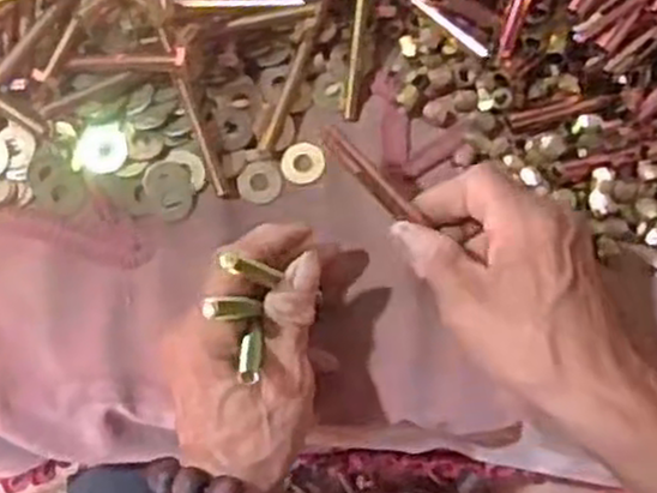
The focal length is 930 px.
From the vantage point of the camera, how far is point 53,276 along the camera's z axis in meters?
0.495

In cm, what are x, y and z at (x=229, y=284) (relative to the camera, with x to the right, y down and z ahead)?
(-4.7, 1.8, 43.5)

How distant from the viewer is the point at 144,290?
494 millimetres

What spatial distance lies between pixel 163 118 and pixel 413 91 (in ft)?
0.468

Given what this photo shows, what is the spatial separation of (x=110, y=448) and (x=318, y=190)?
7.18 inches

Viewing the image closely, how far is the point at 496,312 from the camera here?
17.09 inches

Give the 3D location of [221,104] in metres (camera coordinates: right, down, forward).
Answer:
(-0.061, -0.080, 0.525)

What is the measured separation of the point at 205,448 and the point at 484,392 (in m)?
0.155

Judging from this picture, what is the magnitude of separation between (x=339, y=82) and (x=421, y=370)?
6.81 inches

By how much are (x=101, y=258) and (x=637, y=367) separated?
0.900 ft

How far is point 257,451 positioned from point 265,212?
0.477 ft

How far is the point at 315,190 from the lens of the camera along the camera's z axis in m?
0.524

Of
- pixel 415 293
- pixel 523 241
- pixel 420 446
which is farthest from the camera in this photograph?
pixel 420 446

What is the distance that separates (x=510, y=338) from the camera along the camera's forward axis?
43.1 centimetres

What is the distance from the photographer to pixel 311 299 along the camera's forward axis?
0.451 meters

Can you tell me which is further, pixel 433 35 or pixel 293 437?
pixel 433 35

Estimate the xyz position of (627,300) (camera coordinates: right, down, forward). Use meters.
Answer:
(0.163, 0.030, 0.520)

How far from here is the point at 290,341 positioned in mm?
446

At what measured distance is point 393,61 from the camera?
21.73 inches

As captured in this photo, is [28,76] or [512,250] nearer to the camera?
[512,250]

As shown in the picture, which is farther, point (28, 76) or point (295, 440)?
point (28, 76)

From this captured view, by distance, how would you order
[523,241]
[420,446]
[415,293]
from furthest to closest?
[420,446] > [415,293] > [523,241]

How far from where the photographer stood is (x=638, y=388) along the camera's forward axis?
424mm
